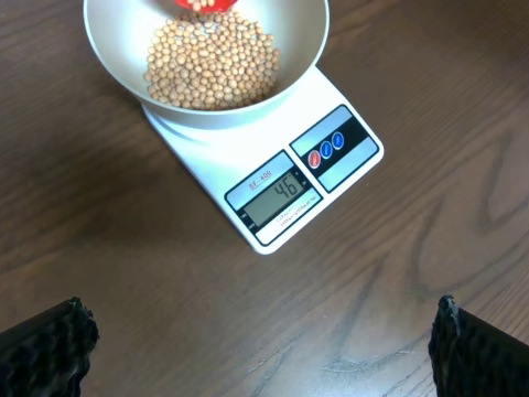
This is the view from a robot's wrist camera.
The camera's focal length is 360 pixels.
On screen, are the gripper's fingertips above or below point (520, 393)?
above
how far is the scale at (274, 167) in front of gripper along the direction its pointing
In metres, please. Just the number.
0.21
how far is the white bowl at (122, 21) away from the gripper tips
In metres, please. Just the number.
0.27
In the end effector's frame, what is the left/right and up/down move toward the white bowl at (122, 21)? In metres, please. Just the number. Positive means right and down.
[-0.11, -0.07]
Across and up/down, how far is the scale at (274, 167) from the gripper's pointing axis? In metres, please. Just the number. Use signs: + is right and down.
[0.01, 0.04]
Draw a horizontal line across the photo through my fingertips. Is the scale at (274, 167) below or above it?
above
